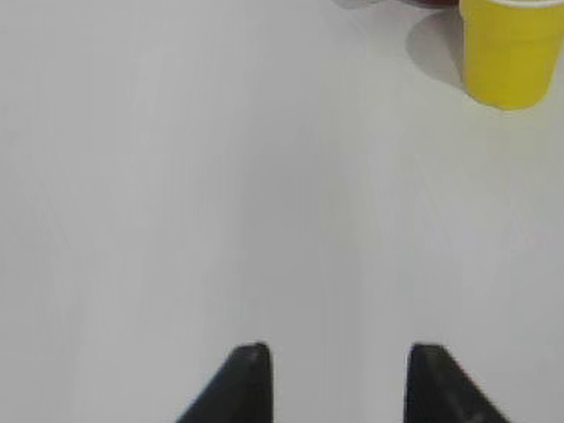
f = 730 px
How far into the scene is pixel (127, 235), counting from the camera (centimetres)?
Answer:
Roughly 37.3 centimetres
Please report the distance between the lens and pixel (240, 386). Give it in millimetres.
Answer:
Roughly 102 millimetres
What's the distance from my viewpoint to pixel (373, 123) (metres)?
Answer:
Roughly 0.411 metres
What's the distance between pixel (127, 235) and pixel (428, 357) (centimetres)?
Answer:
Roughly 27.9 centimetres
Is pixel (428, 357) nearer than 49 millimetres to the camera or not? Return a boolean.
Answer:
False
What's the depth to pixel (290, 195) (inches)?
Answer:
Roughly 15.0 inches
